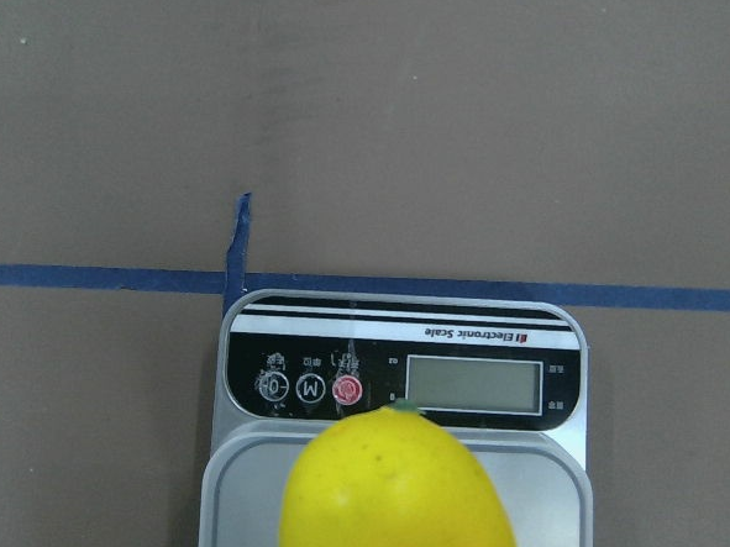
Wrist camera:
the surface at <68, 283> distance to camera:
24.9 cm
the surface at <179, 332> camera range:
24.8 cm
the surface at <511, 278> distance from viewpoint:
25.2 cm
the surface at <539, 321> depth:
22.8 cm
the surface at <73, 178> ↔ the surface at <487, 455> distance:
21.0 cm
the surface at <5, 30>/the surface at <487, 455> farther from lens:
the surface at <5, 30>
